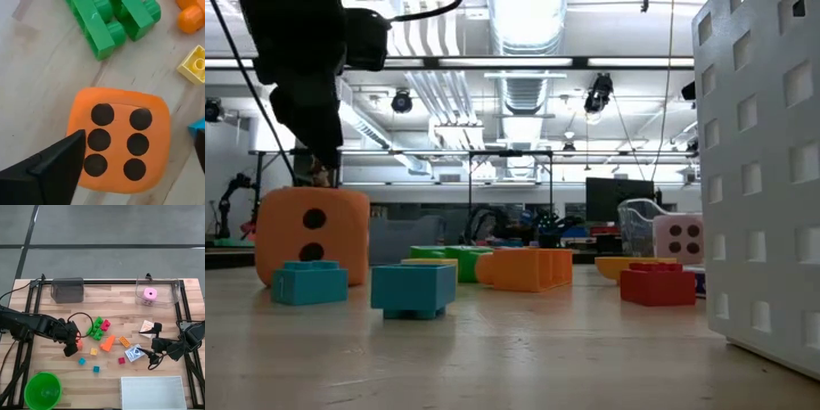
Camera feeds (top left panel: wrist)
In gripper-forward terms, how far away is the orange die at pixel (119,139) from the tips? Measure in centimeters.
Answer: Approx. 2.4 cm.
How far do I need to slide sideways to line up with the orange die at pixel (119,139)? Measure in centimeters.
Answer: 1.5 cm to the left or so.
